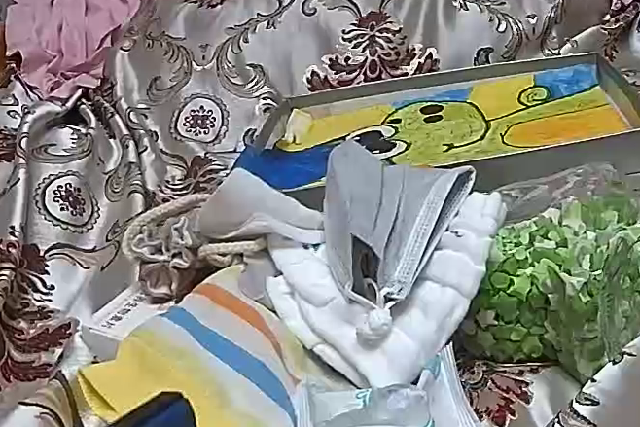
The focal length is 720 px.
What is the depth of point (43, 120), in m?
0.671
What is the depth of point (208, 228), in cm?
38.8
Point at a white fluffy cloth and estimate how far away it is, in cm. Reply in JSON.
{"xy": [409, 290], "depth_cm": 36.2}
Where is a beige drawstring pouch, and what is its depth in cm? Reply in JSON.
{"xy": [166, 236], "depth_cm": 38.6}
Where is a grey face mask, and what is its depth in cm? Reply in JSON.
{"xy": [390, 202], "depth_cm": 37.1}
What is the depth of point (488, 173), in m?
0.547
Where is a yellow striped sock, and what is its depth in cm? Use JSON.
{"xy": [215, 377], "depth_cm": 31.8}
